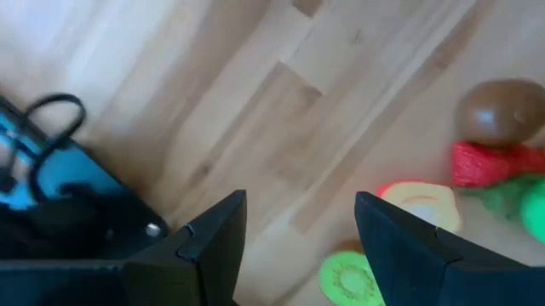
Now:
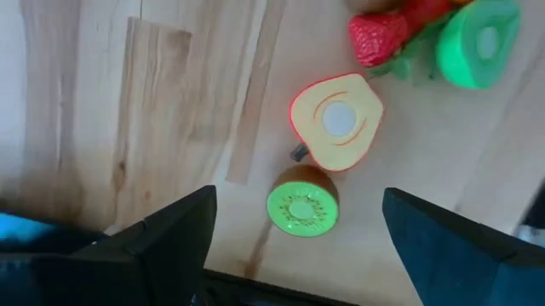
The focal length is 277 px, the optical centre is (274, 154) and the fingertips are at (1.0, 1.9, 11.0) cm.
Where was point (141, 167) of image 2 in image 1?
[223, 176]
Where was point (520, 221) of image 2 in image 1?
out of view
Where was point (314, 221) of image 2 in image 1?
[358, 297]
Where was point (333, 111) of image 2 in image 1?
[415, 209]
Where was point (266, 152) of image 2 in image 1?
[333, 217]
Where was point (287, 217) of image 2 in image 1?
[334, 281]
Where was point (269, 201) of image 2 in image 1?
[327, 261]
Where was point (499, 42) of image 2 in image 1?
out of view
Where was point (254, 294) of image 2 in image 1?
out of view
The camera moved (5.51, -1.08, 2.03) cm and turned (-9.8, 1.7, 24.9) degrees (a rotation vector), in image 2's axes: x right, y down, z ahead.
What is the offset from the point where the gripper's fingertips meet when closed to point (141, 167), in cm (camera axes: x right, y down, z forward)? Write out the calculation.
Same point in image 1: (223, 176)
Lens distortion: small
With the camera's turn undone = (223, 176) rotated by (9.8, -1.7, -24.9) degrees = (219, 151)
Parallax in x = 219 - 141 = 78 px
Pixels from centre = 219 - 274 = -55 px
Depth = (focal length · move right - pixels from centre · move ahead) / parallax = (277 · 5.51 - (-55) · 2.03) / 78 = (1526.27 - (-111.65)) / 78 = 1637.92 / 78 = 21.0 cm
Right of the camera = (x - centre x) · depth / focal length = (141 - 274) · 21.0 / 277 = -10.1 cm
Down from the camera = (y - centre y) · depth / focal length = (167 - 154) · 21.0 / 277 = 1.0 cm
Offset = (right, down, depth) - fingertips = (-10.1, 1.0, 21.0) - (1.0, 1.9, 11.0) = (-11.1, -0.9, 10.0) cm
Between the fingers? no
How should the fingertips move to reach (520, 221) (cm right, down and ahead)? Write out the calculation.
Same point in image 1: out of view, so can't triangulate
Depth by eye ≈ 21.2 cm
Right of the camera ≈ 19.2 cm
Down from the camera ≈ 5.2 cm
Offset = (right, down, depth) - fingertips = (19.2, 5.2, 21.2) - (1.0, 1.9, 11.0) = (18.2, 3.3, 10.2) cm
Between the fingers? no
